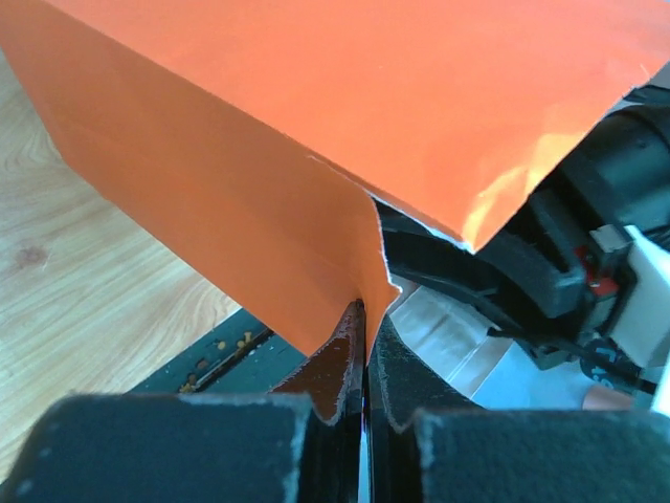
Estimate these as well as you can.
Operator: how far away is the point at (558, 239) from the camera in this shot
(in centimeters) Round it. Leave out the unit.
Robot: 14
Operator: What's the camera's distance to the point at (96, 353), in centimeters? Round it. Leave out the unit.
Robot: 33
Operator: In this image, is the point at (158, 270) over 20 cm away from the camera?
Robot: Yes
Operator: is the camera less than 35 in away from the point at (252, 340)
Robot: Yes
